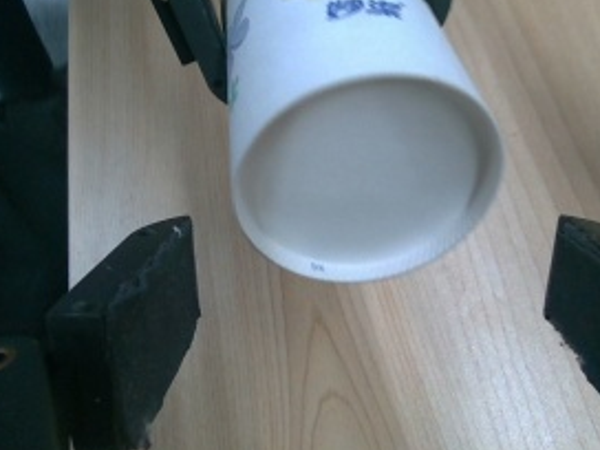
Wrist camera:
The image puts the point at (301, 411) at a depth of 18.2 centimetres.
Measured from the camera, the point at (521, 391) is 17.6 centimetres away.
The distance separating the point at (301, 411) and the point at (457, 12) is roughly 20.5 centimetres.
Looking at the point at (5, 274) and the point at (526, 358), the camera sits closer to the point at (526, 358).
